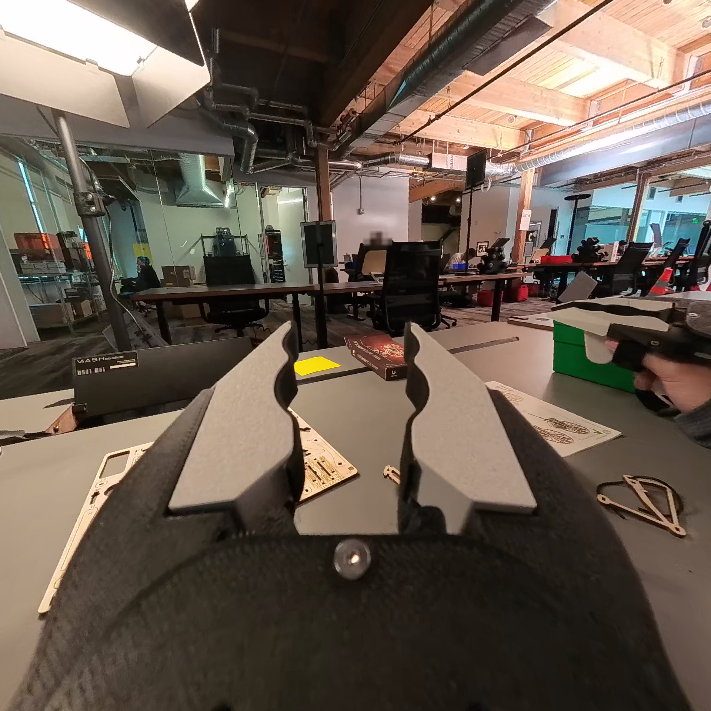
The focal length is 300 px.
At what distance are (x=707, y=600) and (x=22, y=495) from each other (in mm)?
470

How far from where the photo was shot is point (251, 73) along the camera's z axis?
11.971ft

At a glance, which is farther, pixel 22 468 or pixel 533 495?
pixel 22 468

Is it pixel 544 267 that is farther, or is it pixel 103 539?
pixel 544 267

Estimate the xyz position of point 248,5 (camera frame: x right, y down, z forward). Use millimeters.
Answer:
(-1013, -3309, 2819)

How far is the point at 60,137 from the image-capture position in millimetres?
479

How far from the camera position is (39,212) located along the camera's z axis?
4.603m

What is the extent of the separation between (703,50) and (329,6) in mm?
5105

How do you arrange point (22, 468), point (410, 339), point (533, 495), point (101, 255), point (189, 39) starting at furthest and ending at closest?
point (101, 255) > point (189, 39) > point (22, 468) > point (410, 339) > point (533, 495)

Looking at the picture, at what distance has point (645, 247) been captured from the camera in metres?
3.510

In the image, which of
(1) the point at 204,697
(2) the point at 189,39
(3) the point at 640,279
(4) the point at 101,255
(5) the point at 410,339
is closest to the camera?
(1) the point at 204,697

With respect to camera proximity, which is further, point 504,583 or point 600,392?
point 600,392

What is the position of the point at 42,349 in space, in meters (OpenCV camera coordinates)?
(-3.775, -0.074, 3.596)

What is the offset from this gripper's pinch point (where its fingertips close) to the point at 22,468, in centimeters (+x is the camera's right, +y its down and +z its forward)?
(-31.7, 12.3, 13.2)

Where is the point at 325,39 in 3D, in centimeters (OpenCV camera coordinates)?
(-33.3, -353.4, 333.6)

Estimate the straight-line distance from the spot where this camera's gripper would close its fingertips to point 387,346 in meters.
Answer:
0.426

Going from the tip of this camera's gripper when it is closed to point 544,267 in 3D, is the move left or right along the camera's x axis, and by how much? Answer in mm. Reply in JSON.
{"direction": "right", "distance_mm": 2717}

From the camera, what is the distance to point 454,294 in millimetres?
3742

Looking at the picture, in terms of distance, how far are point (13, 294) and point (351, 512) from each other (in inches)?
220.56

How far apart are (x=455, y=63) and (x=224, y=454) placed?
3.929 meters

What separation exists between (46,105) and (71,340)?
4.856 m

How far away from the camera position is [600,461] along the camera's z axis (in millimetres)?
263

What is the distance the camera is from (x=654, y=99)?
178.90 inches

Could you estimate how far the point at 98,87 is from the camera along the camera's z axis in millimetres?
485

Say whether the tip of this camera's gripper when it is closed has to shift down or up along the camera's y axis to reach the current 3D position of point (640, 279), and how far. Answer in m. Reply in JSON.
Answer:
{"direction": "up", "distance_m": 1.044}

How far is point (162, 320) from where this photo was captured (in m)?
2.259

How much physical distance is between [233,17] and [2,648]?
4482mm
